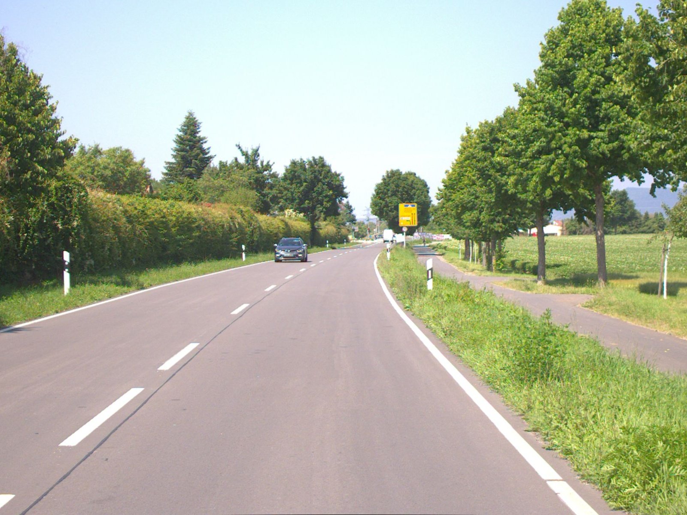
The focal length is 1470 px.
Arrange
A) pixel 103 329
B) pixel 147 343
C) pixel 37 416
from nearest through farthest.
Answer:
pixel 37 416, pixel 147 343, pixel 103 329

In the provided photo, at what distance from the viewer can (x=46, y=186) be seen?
127ft

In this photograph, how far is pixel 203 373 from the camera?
16.3 m

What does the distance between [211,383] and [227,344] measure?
5445mm

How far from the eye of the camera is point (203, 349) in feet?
64.9

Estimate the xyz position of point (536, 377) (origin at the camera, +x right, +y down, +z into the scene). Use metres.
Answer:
(1.76, 1.09, 13.47)

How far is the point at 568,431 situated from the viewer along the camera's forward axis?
10.9 meters

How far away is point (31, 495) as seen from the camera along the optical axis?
8.67 m

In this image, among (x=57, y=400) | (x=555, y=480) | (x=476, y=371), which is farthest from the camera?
(x=476, y=371)

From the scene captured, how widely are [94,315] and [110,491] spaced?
18.7 meters

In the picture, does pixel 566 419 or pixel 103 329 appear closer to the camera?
pixel 566 419

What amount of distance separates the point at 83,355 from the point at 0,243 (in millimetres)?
14126

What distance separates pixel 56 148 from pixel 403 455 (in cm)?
2897

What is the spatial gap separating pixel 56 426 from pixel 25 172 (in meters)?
27.1

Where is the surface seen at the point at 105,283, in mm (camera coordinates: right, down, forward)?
(-6167, 659, 38083)

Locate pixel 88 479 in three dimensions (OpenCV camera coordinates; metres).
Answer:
(-1.60, 1.39, 9.25)

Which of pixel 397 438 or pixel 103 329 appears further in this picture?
pixel 103 329

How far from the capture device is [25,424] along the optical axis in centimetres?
1192

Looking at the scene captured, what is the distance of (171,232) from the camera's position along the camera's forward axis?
60.0m

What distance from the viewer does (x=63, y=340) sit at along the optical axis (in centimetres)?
2117

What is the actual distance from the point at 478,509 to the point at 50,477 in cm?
283

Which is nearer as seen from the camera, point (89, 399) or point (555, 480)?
point (555, 480)

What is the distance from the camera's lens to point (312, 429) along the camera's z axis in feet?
38.6
